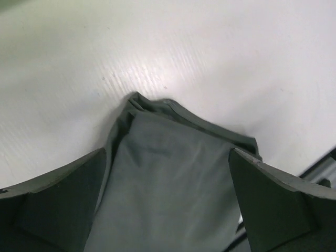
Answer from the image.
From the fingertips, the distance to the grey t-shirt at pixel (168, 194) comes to 139 millimetres.
